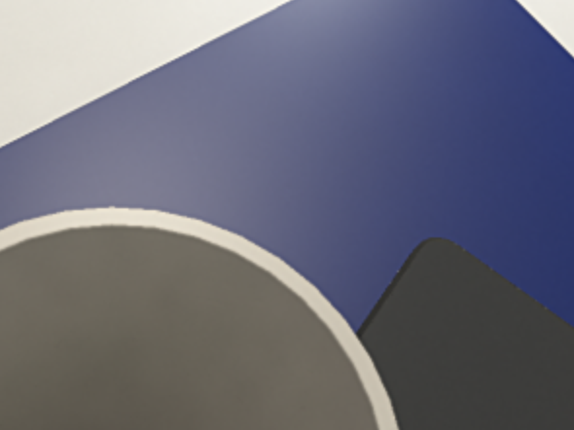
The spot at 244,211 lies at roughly 30cm from the camera.
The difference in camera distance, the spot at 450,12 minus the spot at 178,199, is 6cm.
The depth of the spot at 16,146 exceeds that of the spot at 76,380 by 8cm.
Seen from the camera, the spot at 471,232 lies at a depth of 32cm.
